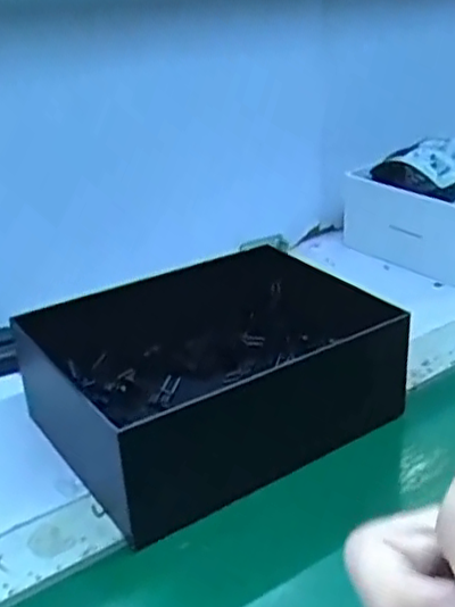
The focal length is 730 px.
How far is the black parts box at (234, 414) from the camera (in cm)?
54.6
